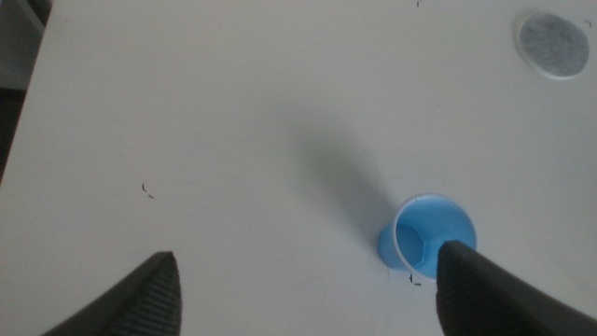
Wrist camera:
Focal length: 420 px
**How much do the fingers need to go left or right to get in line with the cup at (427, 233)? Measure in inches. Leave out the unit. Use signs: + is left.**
-4.6

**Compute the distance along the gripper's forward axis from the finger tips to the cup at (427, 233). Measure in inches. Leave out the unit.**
9.6

